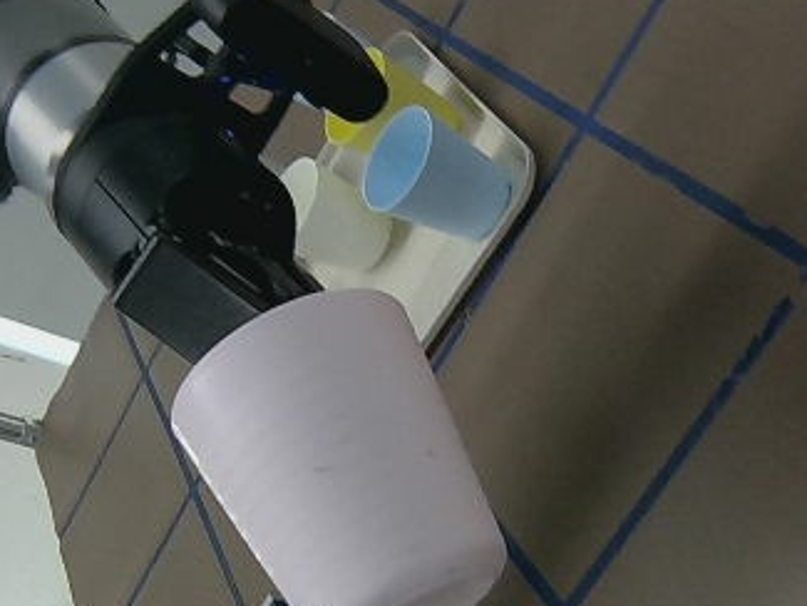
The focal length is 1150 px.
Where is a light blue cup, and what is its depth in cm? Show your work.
Pixel: (428, 177)
Opposite edges: (374, 150), (511, 196)
Span in pixels = sqrt((511 - 374)^2 + (196 - 150)^2) = 145 px
Physical span: about 8.6 cm
Depth = focal length * physical span / span in pixels = 1150 * 8.6 / 145 = 68.2 cm
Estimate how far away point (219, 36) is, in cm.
39.9
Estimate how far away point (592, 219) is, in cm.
64.3
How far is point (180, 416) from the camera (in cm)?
37.6
